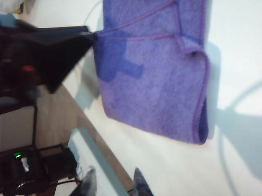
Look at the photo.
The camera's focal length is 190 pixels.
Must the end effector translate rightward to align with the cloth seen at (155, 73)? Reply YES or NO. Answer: YES
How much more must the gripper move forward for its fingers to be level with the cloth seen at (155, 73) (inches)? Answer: 5.1 inches
